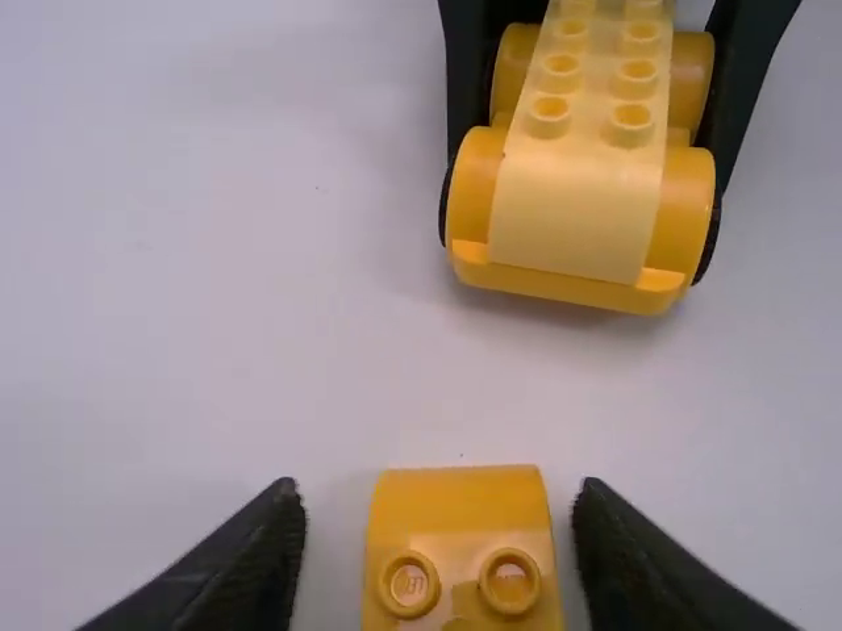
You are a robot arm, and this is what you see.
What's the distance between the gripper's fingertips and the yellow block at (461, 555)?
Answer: ~0.5 inches.
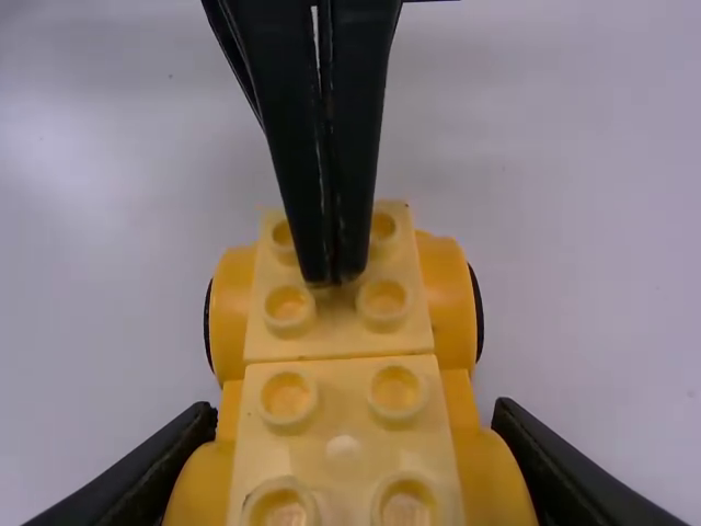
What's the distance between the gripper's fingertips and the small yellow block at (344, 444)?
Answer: ~1.4 inches.
